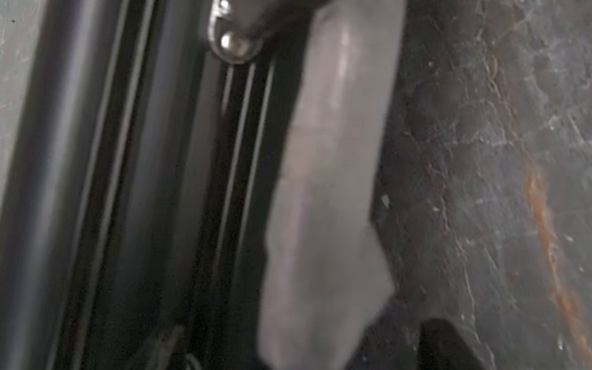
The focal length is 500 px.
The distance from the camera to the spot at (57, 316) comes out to 0.10 m.
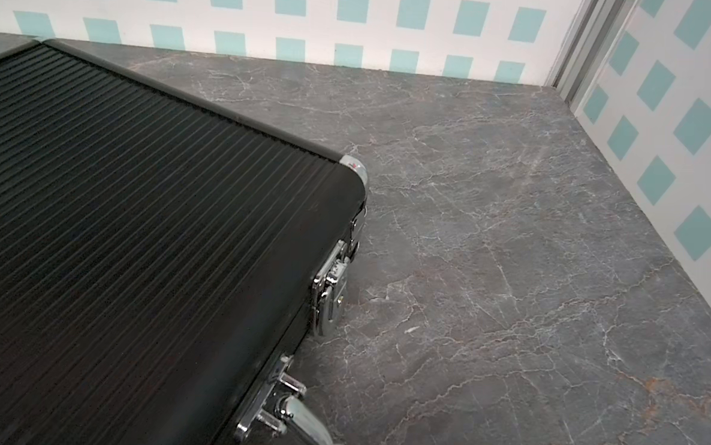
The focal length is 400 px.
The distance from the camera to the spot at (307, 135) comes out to 0.33 m.
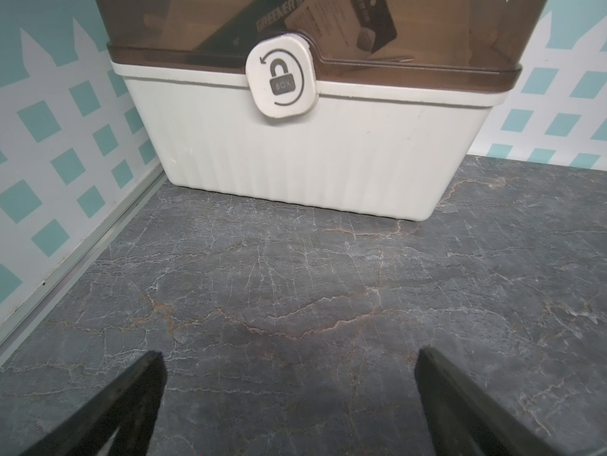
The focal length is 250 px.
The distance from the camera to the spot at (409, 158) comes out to 0.22 m.
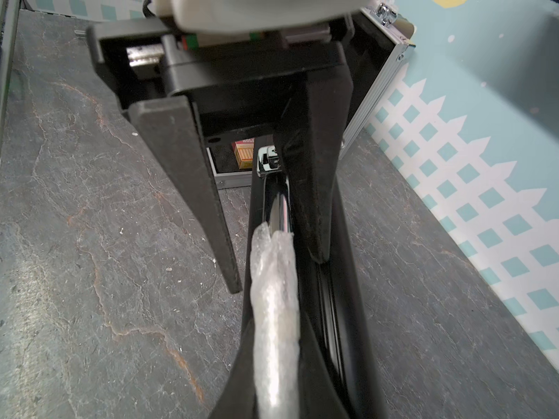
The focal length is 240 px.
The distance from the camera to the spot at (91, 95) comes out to 0.38 m.
